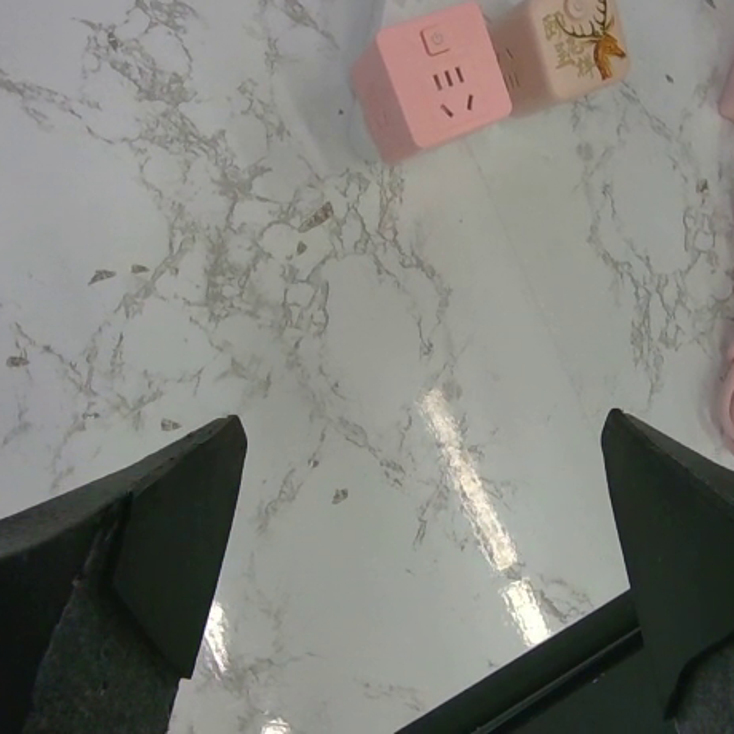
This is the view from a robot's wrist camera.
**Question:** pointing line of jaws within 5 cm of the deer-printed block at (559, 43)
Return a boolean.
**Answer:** False

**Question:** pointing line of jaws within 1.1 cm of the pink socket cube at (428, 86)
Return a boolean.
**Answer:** False

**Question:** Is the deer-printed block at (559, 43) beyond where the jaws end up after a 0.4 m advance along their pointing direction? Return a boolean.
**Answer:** False

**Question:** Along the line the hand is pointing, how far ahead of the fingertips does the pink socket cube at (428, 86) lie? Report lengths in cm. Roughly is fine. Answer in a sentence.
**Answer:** The approach depth from the fingertips to the pink socket cube at (428, 86) is about 22 cm.

